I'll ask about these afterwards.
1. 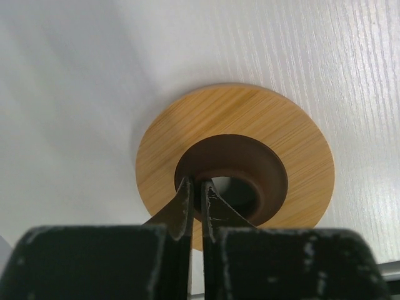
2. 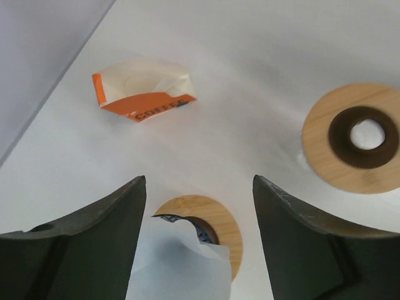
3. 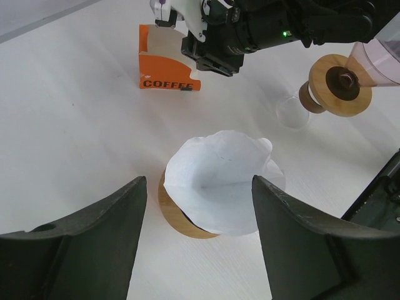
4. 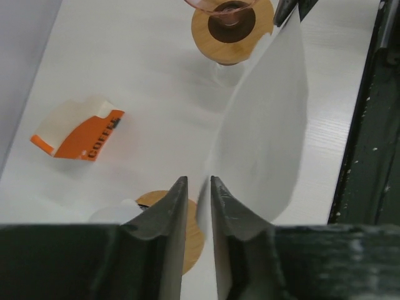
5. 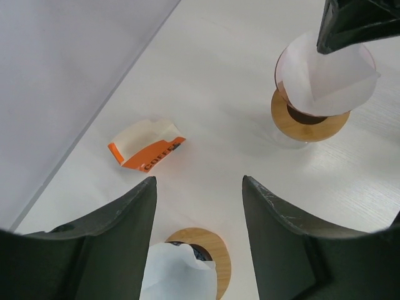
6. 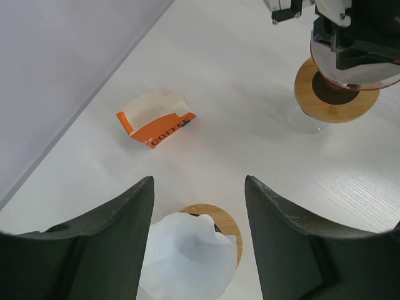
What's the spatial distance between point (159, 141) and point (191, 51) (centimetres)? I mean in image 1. 5.3 centimeters
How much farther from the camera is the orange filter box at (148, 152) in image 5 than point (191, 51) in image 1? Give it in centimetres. 38.0 centimeters
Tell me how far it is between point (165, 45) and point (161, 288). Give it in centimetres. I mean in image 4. 54.1 centimeters
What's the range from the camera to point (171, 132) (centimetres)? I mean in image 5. 55.4 centimeters
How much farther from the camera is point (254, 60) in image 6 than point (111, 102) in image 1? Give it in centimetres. 42.2 centimeters
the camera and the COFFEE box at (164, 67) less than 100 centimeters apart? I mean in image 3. yes
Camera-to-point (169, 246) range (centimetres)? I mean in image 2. 21.1 centimeters
